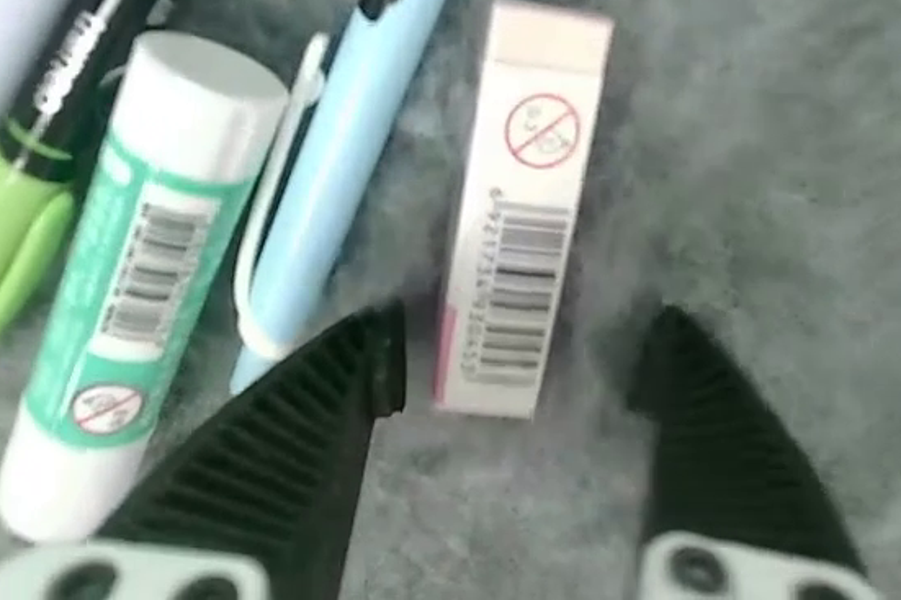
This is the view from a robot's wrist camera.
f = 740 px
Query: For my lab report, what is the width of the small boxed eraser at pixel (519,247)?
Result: That'd be about 1.7 centimetres.
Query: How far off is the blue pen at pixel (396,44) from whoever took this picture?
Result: I'd estimate 9.6 centimetres.
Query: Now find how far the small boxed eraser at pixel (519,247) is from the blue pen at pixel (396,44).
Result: The distance is about 3.4 centimetres.
